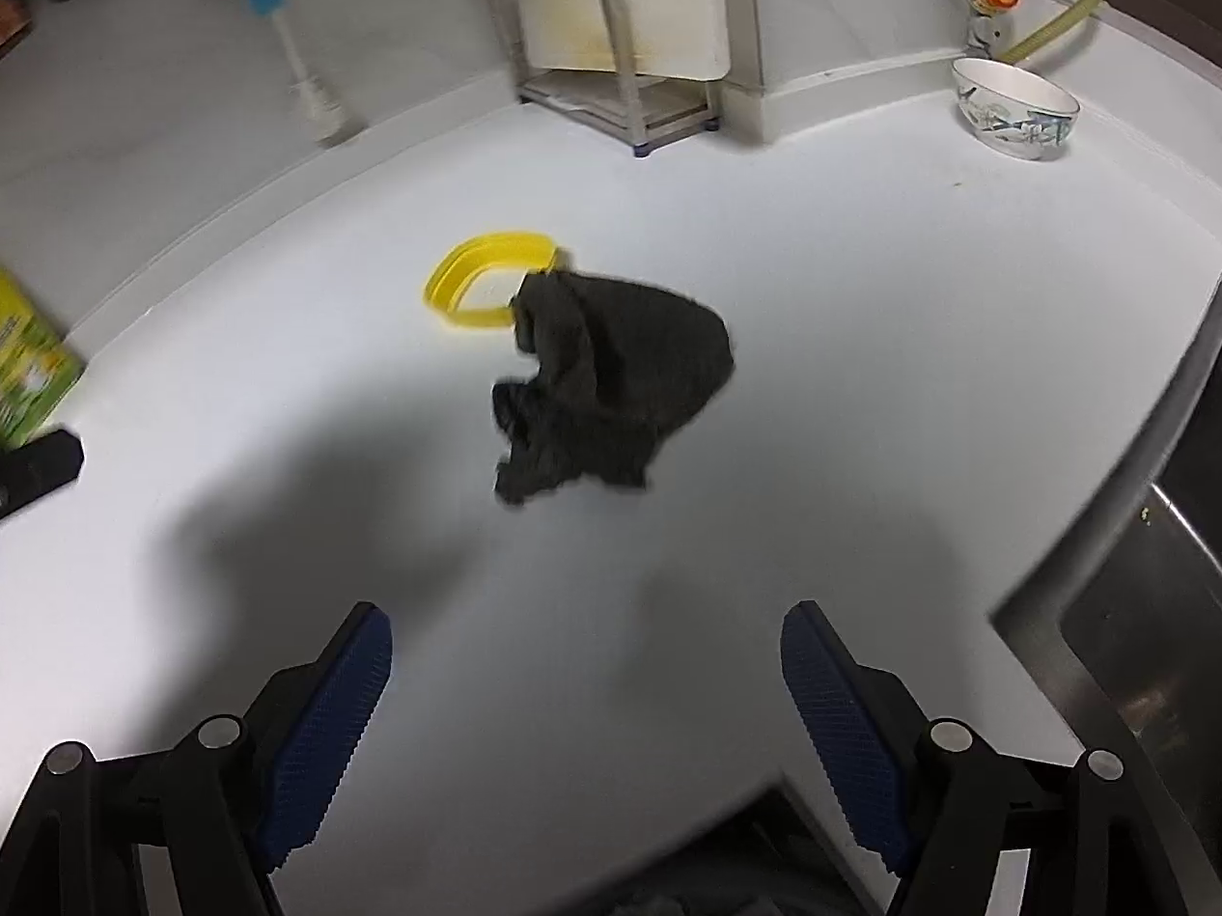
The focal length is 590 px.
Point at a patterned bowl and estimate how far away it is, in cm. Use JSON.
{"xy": [1014, 110], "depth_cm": 29.5}
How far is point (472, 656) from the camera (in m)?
0.213
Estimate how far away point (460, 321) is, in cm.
31.8
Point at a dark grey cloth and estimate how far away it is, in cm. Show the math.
Pixel: (633, 358)
Edges: (500, 381), (697, 412)
Size in the image = √((697 − 500)² + (412 − 381)²) = 199 px
Real size ≈ 8.5 cm
Distance = focal length × real size / size in the image = 590 × 8.5 / 199 = 25.2 cm
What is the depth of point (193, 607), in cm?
25.0
